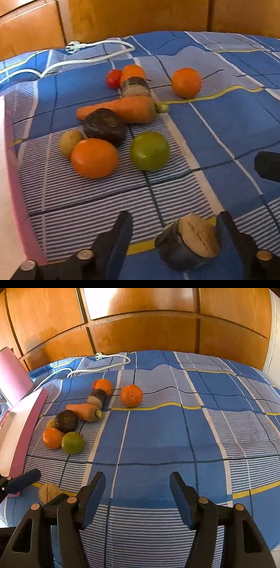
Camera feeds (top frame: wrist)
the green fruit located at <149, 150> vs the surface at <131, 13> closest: the green fruit located at <149, 150>
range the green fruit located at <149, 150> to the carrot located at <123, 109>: 2.7 inches
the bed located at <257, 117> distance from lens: 8.0 inches
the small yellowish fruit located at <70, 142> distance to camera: 7.0 inches
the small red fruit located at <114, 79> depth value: 10.7 inches
